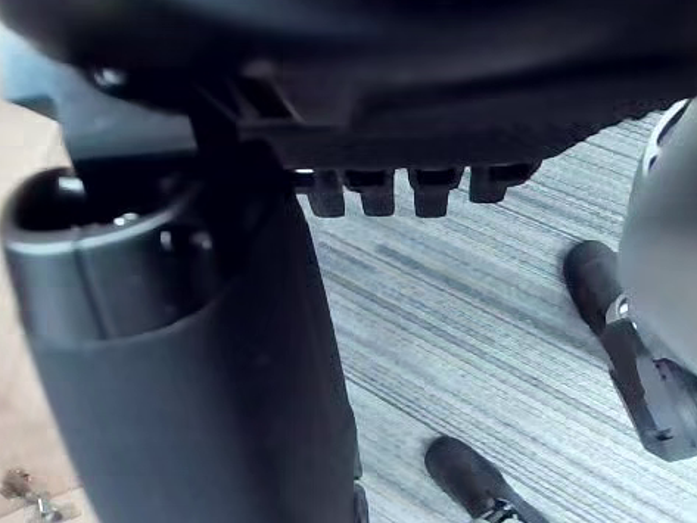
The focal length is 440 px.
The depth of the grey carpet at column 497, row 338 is 58.4 centimetres.
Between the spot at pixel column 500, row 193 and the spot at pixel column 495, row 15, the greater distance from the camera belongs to the spot at pixel column 500, row 193.
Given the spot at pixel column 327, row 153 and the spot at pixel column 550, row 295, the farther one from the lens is the spot at pixel column 550, row 295.
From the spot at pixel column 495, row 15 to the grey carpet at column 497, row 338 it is 59.0 centimetres.
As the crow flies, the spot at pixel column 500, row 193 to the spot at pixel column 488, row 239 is 49.8 centimetres.
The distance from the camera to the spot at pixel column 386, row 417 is 62.4 centimetres.
